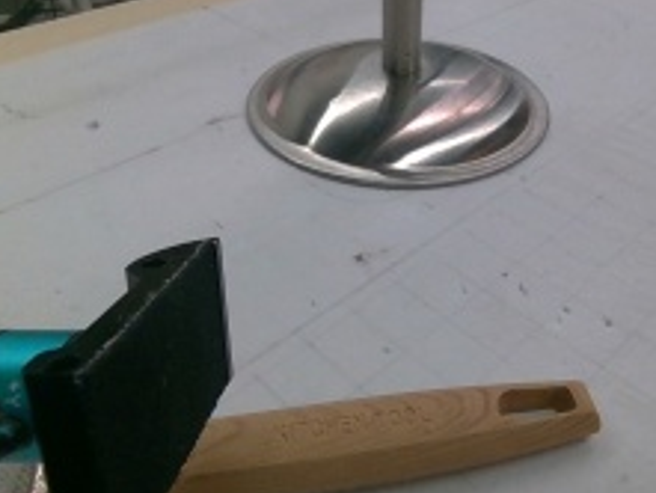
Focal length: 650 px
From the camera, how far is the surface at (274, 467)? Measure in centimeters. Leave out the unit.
16
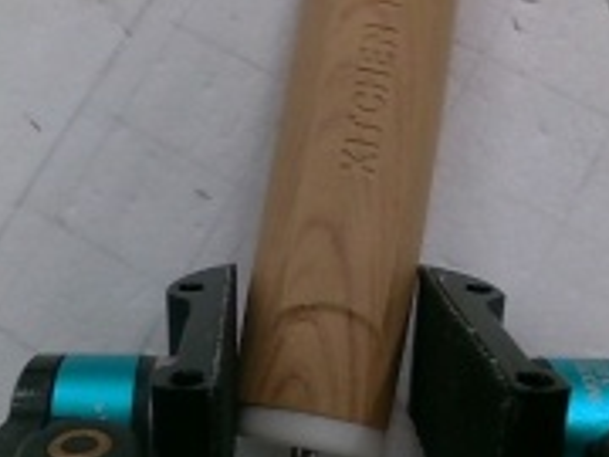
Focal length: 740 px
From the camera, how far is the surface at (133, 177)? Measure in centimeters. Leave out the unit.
12
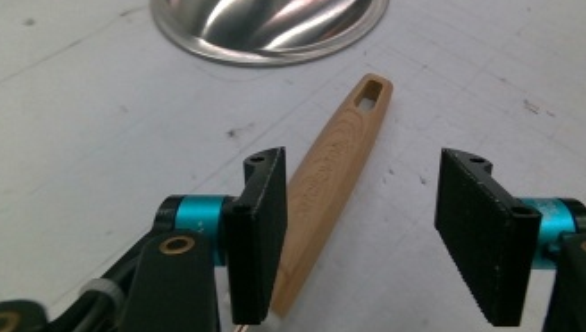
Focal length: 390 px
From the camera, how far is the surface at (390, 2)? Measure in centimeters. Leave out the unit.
24
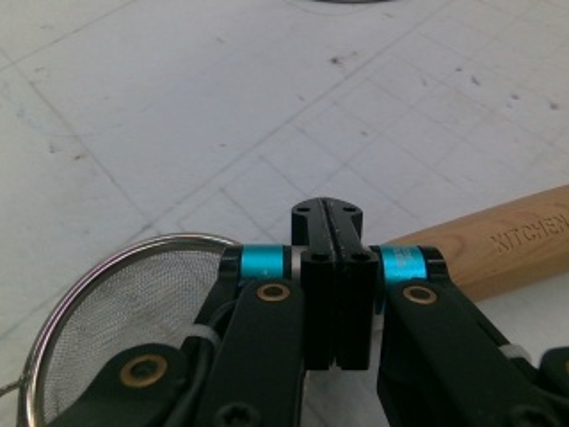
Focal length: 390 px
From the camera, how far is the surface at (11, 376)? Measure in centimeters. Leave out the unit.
11
